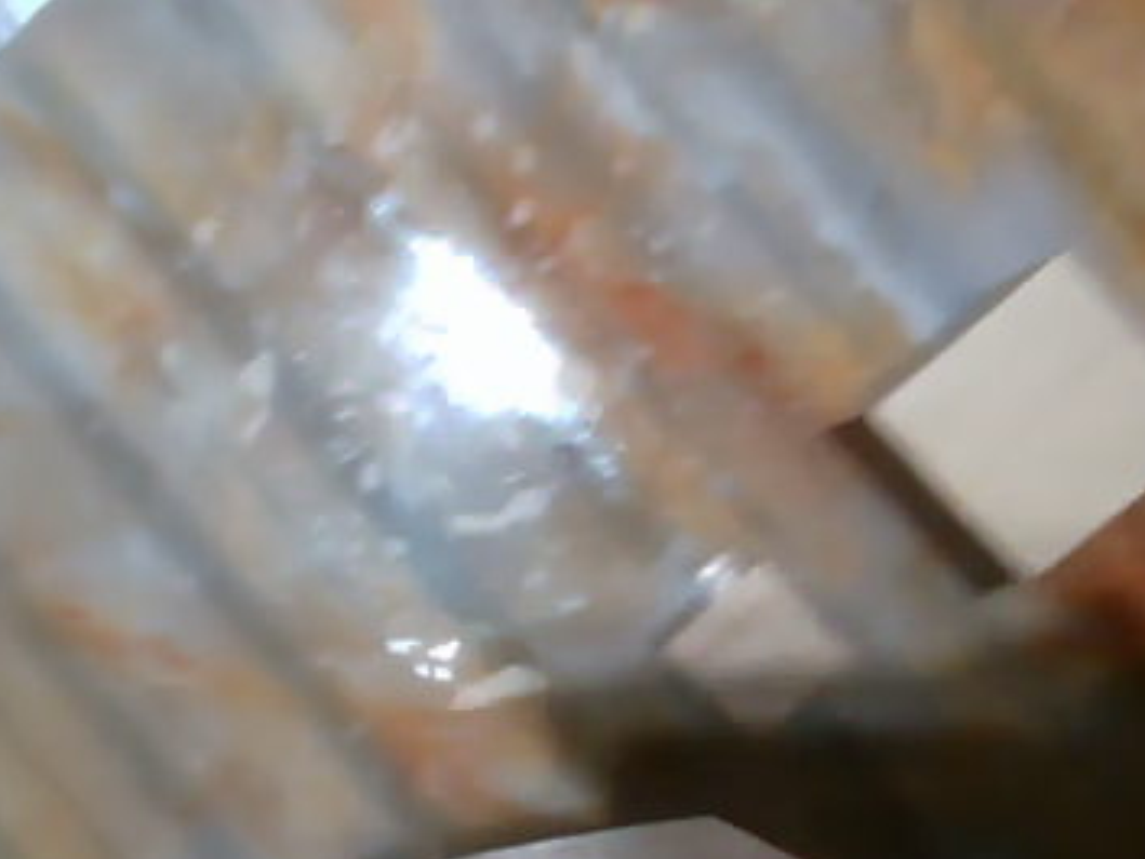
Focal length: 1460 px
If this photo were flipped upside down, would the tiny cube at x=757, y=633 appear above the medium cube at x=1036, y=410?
yes
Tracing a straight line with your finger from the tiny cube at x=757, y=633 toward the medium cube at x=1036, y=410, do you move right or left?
right
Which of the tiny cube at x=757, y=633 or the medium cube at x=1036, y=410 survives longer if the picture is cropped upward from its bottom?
the medium cube
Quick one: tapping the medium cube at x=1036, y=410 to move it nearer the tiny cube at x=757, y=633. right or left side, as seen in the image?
right
